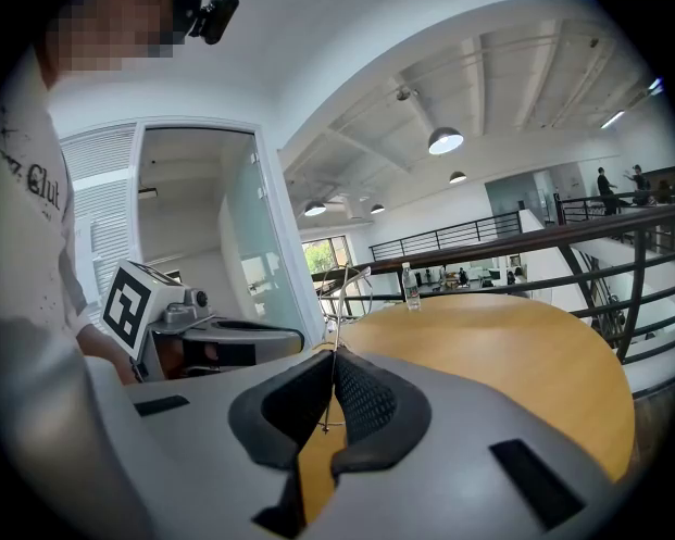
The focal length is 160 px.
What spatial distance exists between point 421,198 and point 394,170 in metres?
1.352

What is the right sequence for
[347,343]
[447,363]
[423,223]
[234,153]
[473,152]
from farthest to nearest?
[423,223] → [473,152] → [234,153] → [347,343] → [447,363]

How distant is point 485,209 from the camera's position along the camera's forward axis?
3846 millimetres

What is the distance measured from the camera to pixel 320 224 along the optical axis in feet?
15.641

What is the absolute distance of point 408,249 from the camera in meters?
5.831

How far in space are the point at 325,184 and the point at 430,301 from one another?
4381 mm

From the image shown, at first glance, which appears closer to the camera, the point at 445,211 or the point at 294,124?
the point at 294,124

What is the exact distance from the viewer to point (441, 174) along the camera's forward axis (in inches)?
169.52

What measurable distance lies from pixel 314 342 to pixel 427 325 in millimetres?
921

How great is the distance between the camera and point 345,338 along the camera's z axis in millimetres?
661

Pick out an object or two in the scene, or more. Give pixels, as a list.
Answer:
- thin wire-framed glasses (336, 318)

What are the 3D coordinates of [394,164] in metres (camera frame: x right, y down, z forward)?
(1.705, -3.181, 4.306)

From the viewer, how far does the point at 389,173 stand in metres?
4.790

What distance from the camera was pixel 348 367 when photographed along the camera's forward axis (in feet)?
0.289

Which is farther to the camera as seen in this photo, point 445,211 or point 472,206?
point 445,211

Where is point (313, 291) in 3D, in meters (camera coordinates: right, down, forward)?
(-0.186, 0.169, 1.262)

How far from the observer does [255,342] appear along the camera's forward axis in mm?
135

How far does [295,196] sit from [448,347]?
442.7cm
